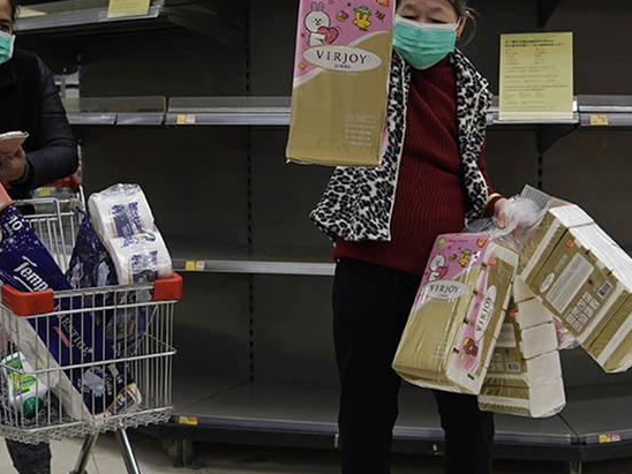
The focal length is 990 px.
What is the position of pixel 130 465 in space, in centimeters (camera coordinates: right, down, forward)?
(-42, 53, 235)

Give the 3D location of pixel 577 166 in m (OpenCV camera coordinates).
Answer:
(0.95, -0.26, 3.54)

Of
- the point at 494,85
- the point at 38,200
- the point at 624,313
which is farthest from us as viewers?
the point at 494,85

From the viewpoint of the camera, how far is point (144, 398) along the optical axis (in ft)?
7.18

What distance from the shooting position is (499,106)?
3.08 m

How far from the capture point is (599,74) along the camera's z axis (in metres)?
3.52

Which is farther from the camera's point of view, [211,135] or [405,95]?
[211,135]

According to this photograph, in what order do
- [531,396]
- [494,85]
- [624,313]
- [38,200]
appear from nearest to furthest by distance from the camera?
[624,313]
[531,396]
[38,200]
[494,85]

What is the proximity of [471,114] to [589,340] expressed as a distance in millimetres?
644

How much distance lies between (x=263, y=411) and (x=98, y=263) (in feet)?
4.42

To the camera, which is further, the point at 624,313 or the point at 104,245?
the point at 104,245

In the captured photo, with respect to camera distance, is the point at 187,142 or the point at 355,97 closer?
the point at 355,97

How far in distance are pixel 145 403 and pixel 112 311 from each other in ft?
0.70

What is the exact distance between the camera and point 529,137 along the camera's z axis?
11.5ft

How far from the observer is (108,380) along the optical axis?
84.4 inches

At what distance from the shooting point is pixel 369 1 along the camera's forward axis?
176 cm

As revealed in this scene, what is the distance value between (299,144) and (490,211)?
22.2 inches

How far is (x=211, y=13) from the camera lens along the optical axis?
11.4 ft

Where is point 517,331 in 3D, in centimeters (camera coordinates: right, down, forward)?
(42, 20, 203)

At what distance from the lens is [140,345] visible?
216 centimetres

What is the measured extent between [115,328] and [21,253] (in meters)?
0.24

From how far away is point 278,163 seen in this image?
375 cm

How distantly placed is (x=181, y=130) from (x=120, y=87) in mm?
406
